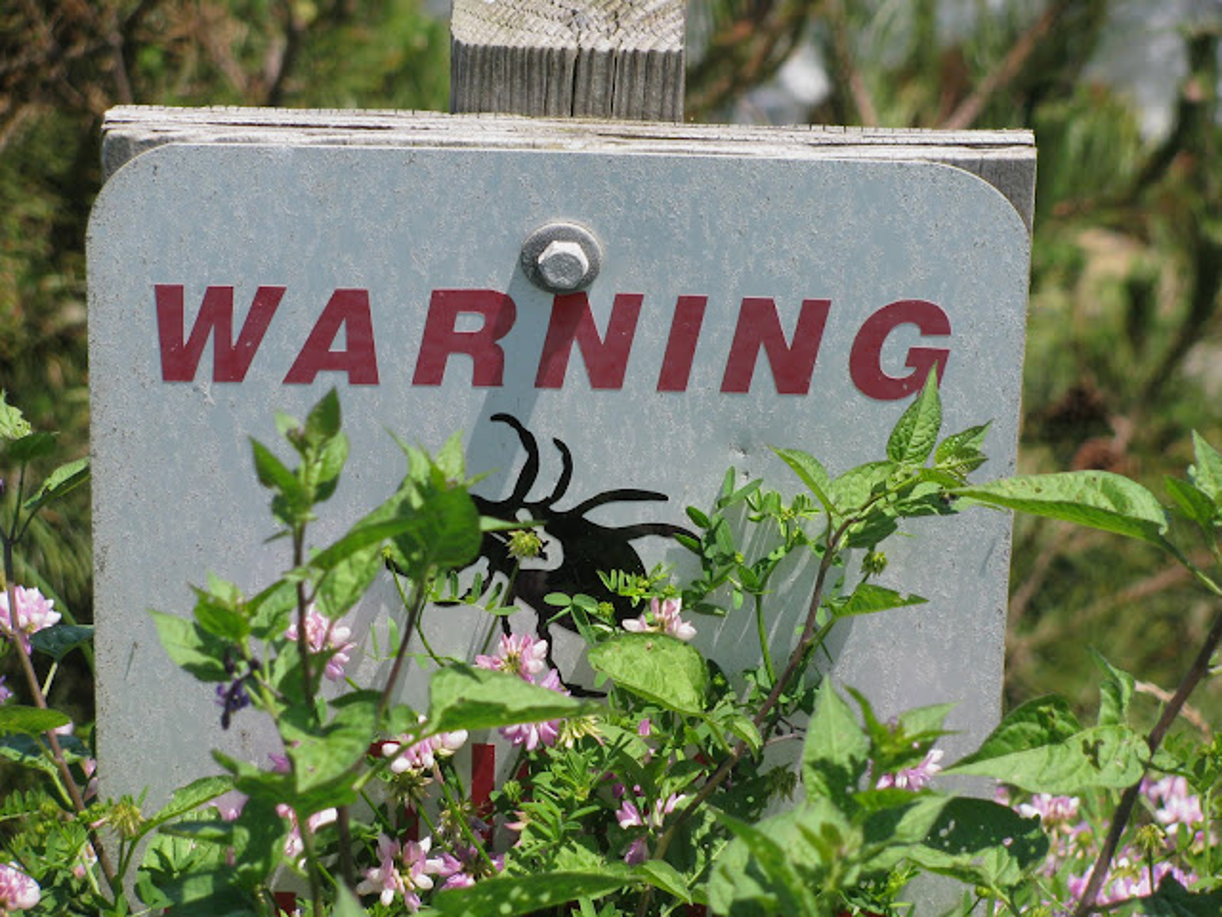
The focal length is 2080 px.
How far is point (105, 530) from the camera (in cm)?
70.9
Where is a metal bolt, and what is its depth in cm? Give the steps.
Pixel: (562, 256)
Opposite edges: (522, 256), (602, 256)
Size in pixels = 602 - 522 = 80 px
Actual size: about 2.7 cm
Depth = focal length * actual size / size in pixels = 2080 * 2.7 / 80 = 70.2 cm
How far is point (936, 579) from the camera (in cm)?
71.6
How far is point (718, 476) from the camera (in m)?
0.713
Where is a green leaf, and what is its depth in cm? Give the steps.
Pixel: (1079, 501)
Opposite edges: (953, 491), (1165, 514)
Size in pixels = sqrt((1165 - 953)^2 + (514 - 491)^2) = 213 px
Actual size: about 6.1 cm
Depth = focal length * actual size / size in pixels = 2080 * 6.1 / 213 = 59.6 cm
